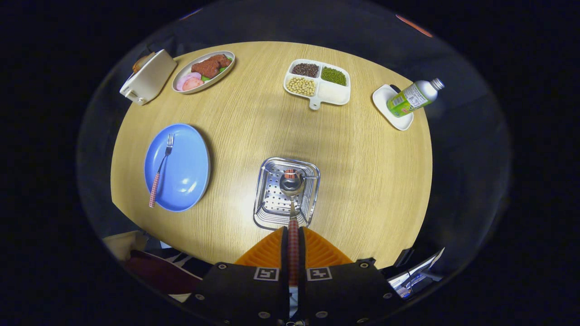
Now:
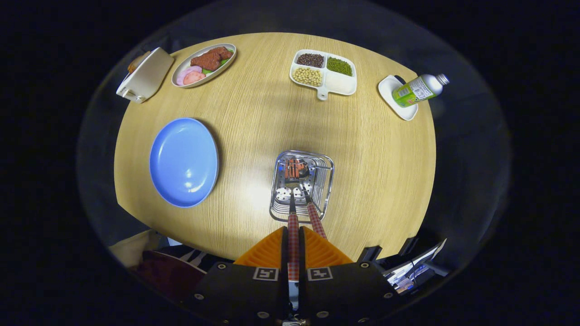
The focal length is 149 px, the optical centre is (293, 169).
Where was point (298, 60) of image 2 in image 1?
[293, 70]
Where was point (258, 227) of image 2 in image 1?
[245, 235]
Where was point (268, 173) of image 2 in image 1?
[257, 182]
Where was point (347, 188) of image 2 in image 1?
[338, 199]
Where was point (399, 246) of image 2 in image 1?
[395, 258]
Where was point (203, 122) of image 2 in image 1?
[197, 128]
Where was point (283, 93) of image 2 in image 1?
[276, 102]
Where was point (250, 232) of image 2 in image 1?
[238, 240]
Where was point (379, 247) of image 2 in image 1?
[372, 259]
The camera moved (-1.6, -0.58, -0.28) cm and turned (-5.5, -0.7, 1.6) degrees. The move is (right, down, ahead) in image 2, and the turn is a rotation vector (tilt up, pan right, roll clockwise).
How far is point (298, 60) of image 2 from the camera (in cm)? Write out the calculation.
Match in image 1: (293, 70)
Lens distortion: too large to triangulate
Depth by eye ~ 25.6 cm
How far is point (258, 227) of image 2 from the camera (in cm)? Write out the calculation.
Match in image 1: (245, 235)
Lens distortion: too large to triangulate
Depth by eye ~ 27.3 cm
